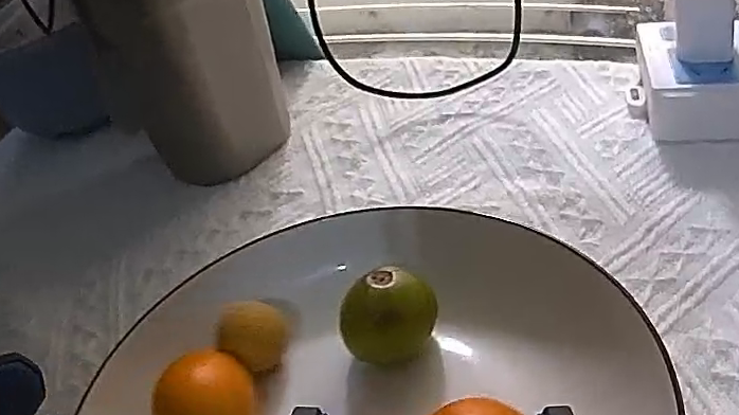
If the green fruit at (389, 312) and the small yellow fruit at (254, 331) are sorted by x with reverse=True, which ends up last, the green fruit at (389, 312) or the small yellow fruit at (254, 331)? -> The small yellow fruit
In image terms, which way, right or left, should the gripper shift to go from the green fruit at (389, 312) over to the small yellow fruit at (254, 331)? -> Left
